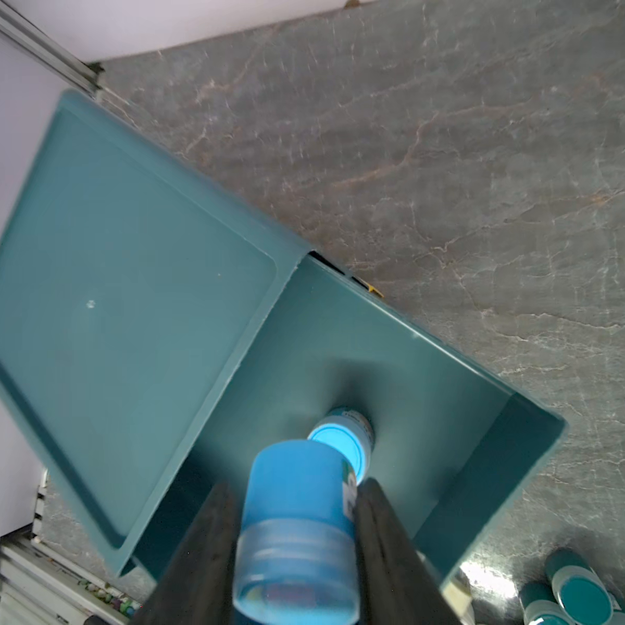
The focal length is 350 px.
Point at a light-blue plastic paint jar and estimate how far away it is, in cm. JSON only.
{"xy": [297, 561], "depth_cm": 6.3}
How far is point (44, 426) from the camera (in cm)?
21.4
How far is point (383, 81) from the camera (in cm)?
37.7
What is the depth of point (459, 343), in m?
0.33
